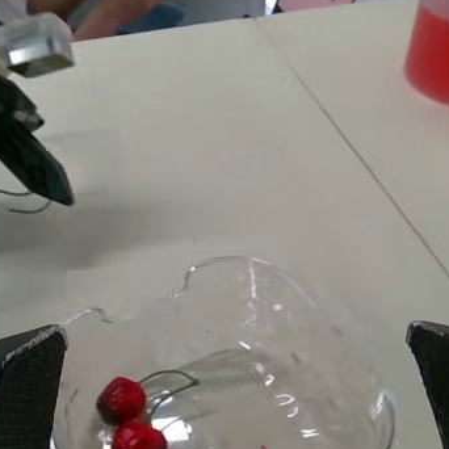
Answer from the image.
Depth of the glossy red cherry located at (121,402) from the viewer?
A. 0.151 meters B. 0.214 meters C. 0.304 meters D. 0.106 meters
C.
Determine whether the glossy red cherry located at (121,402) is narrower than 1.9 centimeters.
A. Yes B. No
B.
